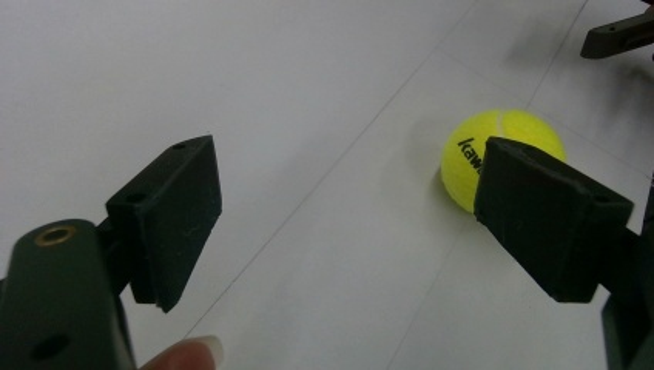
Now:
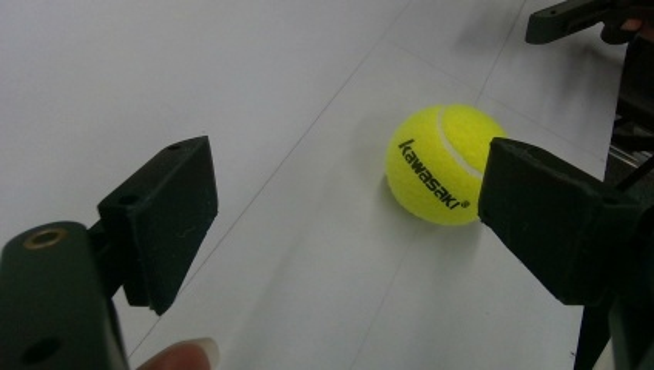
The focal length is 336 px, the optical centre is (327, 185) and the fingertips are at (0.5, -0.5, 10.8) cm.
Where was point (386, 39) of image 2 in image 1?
[440, 49]
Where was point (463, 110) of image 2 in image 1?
[521, 114]
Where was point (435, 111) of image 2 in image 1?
[494, 114]
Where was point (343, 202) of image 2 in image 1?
[398, 194]
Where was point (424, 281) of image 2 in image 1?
[472, 271]
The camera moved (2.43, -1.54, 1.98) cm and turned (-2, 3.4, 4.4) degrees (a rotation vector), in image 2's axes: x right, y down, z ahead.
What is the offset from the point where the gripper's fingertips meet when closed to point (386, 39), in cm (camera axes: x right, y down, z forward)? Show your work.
In image 1: (440, 49)
Lens distortion: small
Without the rotation = (440, 49) rotated by (2, -3.4, -4.4) degrees = (409, 30)
Disparity in x = 409 − 386 = 23 px
Pixels from centre = 409 − 327 = 82 px
Depth = (focal length × move right − pixels from centre × move ahead) ÷ disparity = (336 × 2.43 − 82 × 1.98) ÷ 23 = (816.48 − 162.36) ÷ 23 = 654.12 ÷ 23 = 28.4 cm
Right of the camera = (x − centre x) × depth ÷ focal length = (386 − 327) × 28.4 ÷ 336 = 5.0 cm
Down from the camera = (y − centre y) × depth ÷ focal length = (39 − 185) × 28.4 ÷ 336 = -12.3 cm
From the fingertips = (right, down, depth) − fingertips = (5.0, -12.3, 28.4) − (0.5, -0.5, 10.8) = (4.5, -11.8, 17.6) cm
Between the fingers? no
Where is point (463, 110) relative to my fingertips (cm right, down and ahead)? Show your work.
In image 1: (521, 114)
Lens distortion: small
Without the rotation = (521, 114) rotated by (2, -3.4, -4.4) degrees = (491, 90)
Disparity in x = 491 − 463 = 28 px
Pixels from centre = 491 − 327 = 164 px
Depth = (focal length × move right − pixels from centre × move ahead) ÷ disparity = (336 × 2.43 − 164 × 1.98) ÷ 28 = (816.48 − 324.72) ÷ 28 = 491.76 ÷ 28 = 17.6 cm
Right of the camera = (x − centre x) × depth ÷ focal length = (463 − 327) × 17.6 ÷ 336 = 7.1 cm
Down from the camera = (y − centre y) × depth ÷ focal length = (110 − 185) × 17.6 ÷ 336 = -3.9 cm
From the fingertips = (right, down, depth) − fingertips = (7.1, -3.9, 17.6) − (0.5, -0.5, 10.8) = (6.6, -3.4, 6.8) cm
Between the fingers? no
